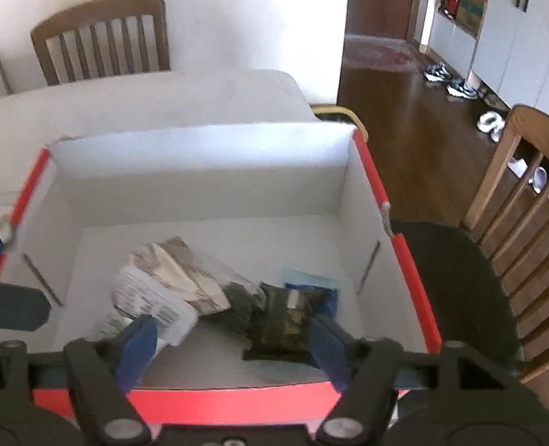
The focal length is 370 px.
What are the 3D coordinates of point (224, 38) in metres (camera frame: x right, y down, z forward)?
(-0.161, -0.638, 1.166)

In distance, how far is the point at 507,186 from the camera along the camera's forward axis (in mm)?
1610

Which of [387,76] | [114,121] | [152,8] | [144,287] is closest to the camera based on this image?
[144,287]

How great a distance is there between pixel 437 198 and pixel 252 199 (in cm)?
142.3

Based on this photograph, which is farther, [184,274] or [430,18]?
[430,18]

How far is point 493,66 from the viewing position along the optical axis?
1.882 m

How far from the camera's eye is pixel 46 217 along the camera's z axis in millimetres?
267

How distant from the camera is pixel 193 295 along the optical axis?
0.863ft

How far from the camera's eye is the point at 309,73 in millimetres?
1304

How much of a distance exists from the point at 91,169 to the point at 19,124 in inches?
13.60

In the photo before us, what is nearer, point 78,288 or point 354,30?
point 78,288

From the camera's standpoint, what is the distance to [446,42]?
233.7 cm

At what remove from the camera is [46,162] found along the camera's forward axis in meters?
0.271

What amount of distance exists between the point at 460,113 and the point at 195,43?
5.600ft

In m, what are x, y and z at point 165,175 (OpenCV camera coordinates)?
(-0.099, -0.044, 0.326)

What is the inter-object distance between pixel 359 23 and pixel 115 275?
9.743ft

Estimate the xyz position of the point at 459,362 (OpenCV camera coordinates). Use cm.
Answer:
(4.5, 3.2, 7.6)

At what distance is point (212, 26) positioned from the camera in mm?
1126

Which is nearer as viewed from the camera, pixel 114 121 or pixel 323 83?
pixel 114 121

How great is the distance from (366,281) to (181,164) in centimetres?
18.8

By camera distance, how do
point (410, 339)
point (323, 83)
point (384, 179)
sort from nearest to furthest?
point (410, 339) < point (323, 83) < point (384, 179)

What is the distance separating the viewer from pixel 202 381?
26.3cm

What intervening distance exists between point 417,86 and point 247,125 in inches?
92.57
